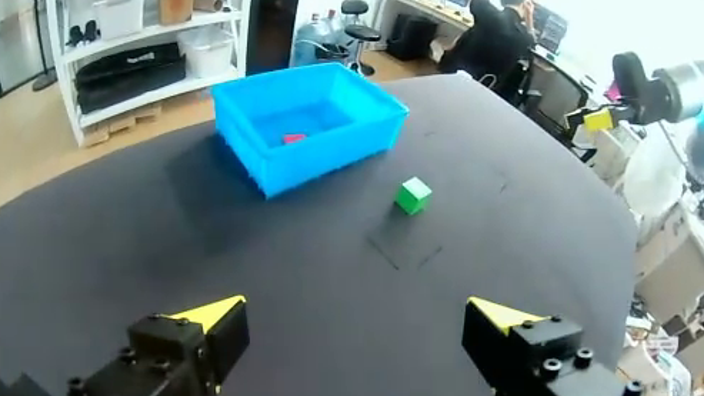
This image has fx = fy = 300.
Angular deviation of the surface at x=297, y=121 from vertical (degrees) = 87
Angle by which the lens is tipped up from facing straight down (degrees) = 45
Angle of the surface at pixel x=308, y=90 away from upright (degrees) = 4
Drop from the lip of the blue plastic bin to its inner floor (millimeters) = 66
